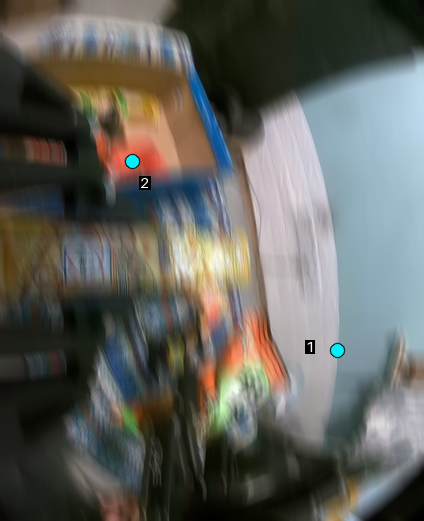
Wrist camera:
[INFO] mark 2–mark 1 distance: 0.987 m
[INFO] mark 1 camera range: 0.749 m
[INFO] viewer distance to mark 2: 0.245 m
